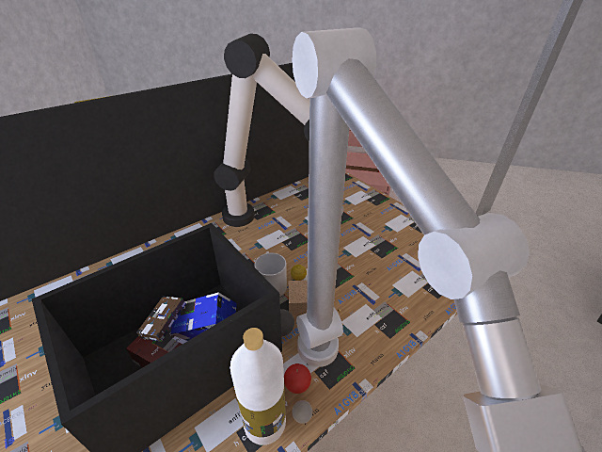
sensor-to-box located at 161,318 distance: 70.6 cm
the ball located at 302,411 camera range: 68.6 cm
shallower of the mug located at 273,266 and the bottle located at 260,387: The bottle
